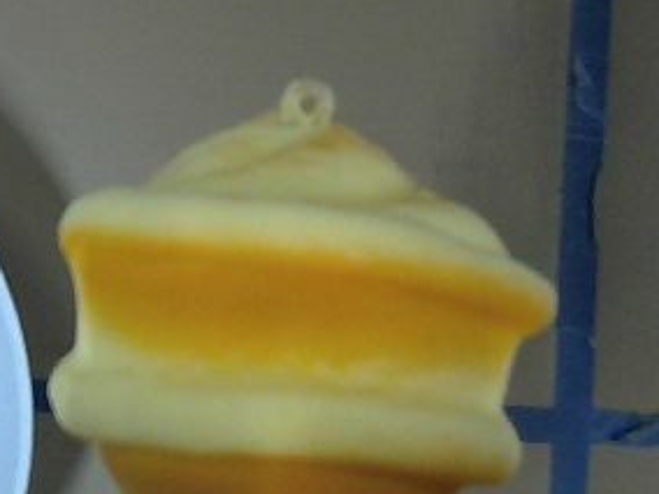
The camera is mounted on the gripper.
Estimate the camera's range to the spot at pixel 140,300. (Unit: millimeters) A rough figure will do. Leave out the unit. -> 118
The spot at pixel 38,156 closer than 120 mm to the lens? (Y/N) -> N.
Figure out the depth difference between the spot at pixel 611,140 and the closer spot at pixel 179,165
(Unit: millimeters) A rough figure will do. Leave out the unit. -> 157
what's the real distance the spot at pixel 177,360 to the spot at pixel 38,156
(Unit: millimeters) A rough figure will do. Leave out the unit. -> 185
